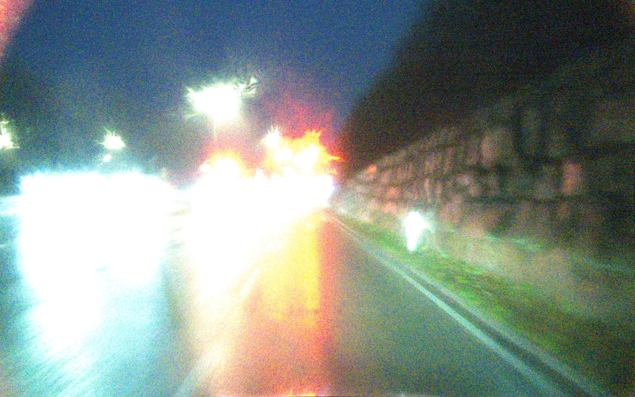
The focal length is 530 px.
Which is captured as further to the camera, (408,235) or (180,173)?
(180,173)

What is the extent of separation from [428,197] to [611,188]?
8.68m

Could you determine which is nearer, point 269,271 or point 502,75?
point 269,271

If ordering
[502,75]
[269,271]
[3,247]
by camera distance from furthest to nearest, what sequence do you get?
1. [502,75]
2. [3,247]
3. [269,271]

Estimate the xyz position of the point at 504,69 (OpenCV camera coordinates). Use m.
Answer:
(6.31, -4.14, 18.49)

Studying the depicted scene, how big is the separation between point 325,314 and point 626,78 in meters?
4.65

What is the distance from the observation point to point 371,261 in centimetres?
1386

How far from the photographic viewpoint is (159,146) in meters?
28.4

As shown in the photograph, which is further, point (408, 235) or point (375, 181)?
point (375, 181)

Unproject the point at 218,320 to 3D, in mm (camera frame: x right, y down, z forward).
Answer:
(-1331, 1517, 6821)

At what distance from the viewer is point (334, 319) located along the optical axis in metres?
6.95

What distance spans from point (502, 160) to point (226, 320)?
5.76 m

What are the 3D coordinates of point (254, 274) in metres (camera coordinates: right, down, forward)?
(-1.32, 1.47, 10.43)

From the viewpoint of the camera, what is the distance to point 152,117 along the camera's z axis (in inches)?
1112

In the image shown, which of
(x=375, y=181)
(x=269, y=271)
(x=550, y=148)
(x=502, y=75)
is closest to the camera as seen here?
(x=550, y=148)

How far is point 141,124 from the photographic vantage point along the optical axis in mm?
28068

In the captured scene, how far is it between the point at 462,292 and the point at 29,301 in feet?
20.9

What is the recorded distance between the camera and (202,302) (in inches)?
308

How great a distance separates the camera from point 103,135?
89.9 feet

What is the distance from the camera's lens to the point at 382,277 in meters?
10.4

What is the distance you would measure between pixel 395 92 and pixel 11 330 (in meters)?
28.0

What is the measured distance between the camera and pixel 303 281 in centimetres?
969

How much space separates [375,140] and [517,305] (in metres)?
45.3
